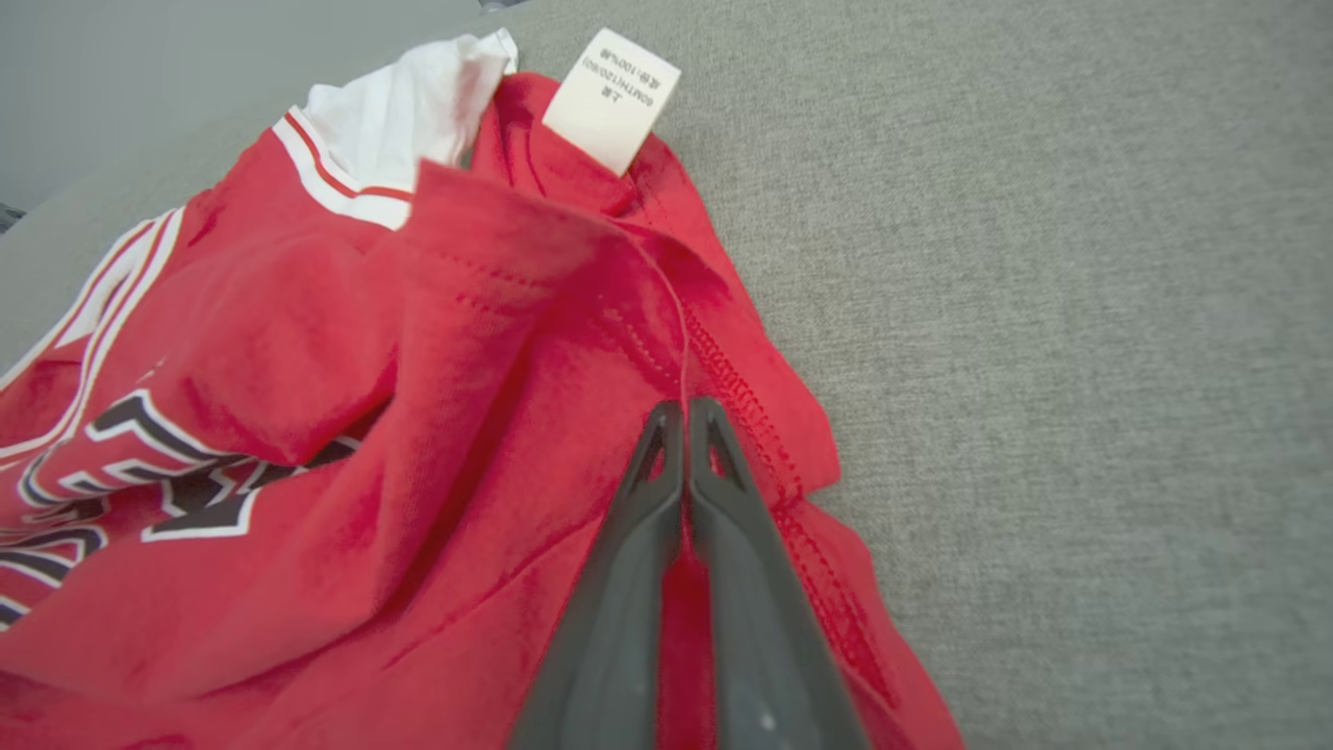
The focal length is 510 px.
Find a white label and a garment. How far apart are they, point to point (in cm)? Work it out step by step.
White label: at (613, 99), depth: about 13.9 cm
Garment: at (365, 366), depth: about 12.6 cm
Gap across the image: about 9.5 cm
Depth gap = 13.9 - 12.6 = 1.3 cm
Total distance = sqrt(gap across the image^2 + depth gap^2) = sqrt(9.5^2 + 1.3^2) = 9.6 cm
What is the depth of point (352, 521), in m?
0.114
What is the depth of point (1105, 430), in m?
0.105
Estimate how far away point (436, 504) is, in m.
0.111
